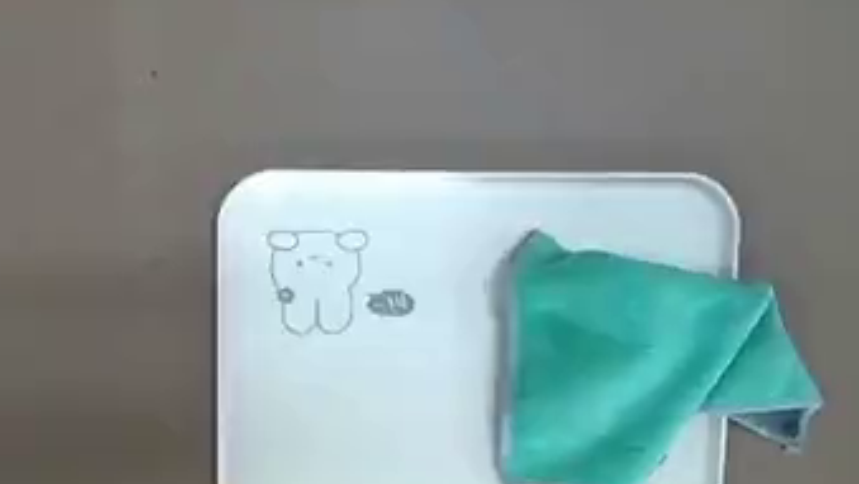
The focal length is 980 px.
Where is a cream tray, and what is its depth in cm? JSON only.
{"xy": [348, 419], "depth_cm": 59.7}
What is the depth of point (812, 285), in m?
0.587
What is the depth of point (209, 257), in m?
0.584
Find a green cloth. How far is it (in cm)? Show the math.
Pixel: (627, 366)
Edges: (503, 362), (809, 372)
Apparent span = √((809 − 503)² + (372 − 362)²) = 306 px
Physical span ≈ 17.6 cm
Distance = focal length × physical span / apparent span = 980 × 17.6 / 306 = 56.4 cm
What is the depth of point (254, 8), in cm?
56.5
